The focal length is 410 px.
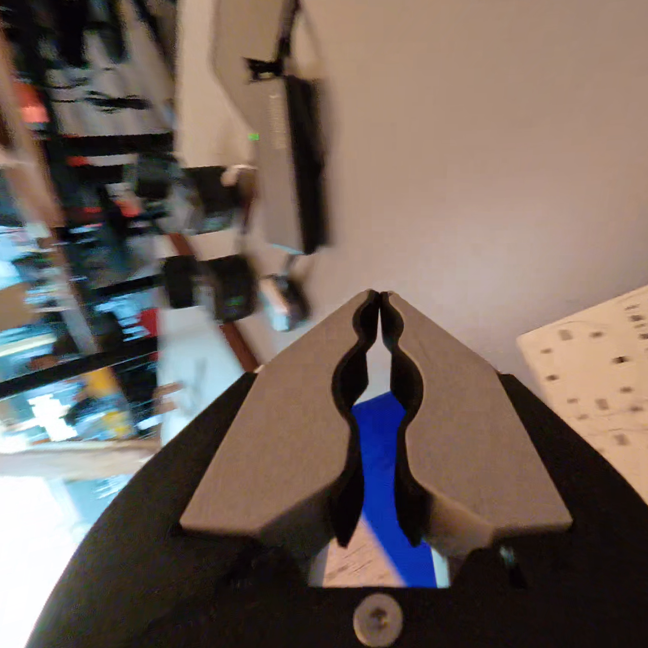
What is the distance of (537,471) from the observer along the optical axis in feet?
0.22

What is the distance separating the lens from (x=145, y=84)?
265.7 centimetres

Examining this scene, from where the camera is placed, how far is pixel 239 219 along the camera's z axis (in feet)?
1.63

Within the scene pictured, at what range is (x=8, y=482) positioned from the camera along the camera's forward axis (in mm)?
5317

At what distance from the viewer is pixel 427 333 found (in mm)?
109

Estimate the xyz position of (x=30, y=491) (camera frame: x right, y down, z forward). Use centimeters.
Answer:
(-338.8, 203.2, 542.4)

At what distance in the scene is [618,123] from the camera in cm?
15.6

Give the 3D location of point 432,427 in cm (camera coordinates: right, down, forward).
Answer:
(2.3, 2.1, 7.9)

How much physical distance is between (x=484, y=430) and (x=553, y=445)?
0.043ft

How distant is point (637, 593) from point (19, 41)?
2.03 m

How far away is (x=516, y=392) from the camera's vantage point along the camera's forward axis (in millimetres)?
86

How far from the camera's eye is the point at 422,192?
10.07 inches

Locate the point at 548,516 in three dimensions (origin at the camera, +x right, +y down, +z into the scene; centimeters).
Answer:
(3.7, 3.1, 6.0)

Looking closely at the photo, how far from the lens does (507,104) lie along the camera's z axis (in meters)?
0.19

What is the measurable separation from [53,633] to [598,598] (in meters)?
0.07
